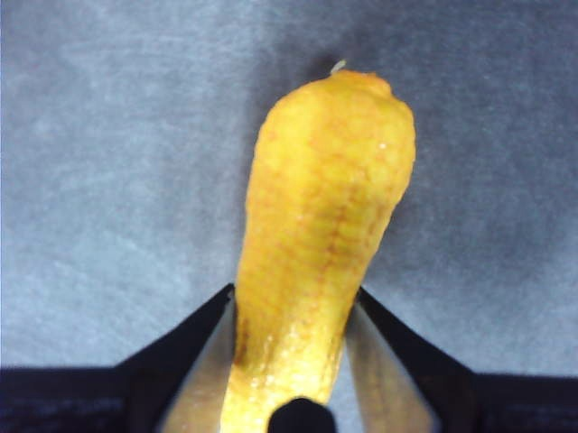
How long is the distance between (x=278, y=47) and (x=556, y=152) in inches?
3.71

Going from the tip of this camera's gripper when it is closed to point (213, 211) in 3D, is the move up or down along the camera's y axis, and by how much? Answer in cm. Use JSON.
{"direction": "up", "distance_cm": 2.7}

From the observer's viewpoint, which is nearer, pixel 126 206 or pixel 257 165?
pixel 257 165

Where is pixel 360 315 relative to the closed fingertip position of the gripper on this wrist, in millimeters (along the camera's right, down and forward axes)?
(17, 0, -27)

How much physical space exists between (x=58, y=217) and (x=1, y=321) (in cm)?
5.6

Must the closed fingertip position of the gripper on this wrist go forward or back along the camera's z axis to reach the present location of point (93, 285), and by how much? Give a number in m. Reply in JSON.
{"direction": "forward", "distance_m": 0.026}

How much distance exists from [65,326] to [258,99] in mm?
120

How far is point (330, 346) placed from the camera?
0.362ft

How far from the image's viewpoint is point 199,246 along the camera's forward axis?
151mm

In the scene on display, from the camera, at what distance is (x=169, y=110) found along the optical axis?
0.463 ft

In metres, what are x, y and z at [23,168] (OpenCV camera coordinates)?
(-0.102, -0.018, 0.153)

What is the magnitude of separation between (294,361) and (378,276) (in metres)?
0.050

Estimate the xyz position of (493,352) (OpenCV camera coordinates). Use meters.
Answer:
(0.070, 0.049, 0.145)

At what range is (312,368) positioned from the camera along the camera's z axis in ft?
0.357

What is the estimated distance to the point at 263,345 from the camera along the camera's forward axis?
0.107 m

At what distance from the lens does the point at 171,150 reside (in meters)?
0.144

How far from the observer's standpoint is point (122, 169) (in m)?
0.148

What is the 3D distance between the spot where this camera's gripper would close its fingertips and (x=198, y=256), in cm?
4.2

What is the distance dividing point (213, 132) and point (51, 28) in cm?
6.6

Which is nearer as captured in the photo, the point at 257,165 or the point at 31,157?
the point at 257,165

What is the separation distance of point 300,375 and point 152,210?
8.1 centimetres

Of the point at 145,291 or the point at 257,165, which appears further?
the point at 145,291

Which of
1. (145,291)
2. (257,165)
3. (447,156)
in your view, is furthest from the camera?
(145,291)

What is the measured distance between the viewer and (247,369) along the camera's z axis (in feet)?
0.354

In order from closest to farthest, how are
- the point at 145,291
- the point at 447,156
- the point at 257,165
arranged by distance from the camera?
the point at 257,165
the point at 447,156
the point at 145,291

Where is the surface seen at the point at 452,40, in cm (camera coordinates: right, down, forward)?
(4.8, -5.4, 12.5)

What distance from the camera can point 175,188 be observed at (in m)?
0.147
